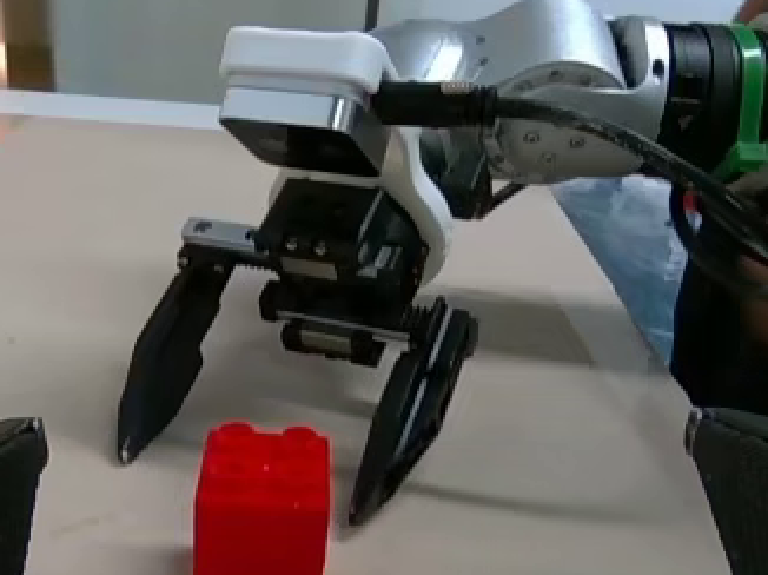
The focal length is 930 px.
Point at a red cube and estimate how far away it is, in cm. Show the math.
Location: (265, 481)
Edges: (197, 523), (329, 529)
Size in the image = sqrt((329 - 197)^2 + (529 - 523)^2) = 132 px
True size: about 3.0 cm
Distance from the camera = focal length * true size / size in the image = 930 * 3.0 / 132 = 21.1 cm
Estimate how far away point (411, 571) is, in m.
0.24
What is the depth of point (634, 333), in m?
0.38
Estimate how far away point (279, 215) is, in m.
0.28
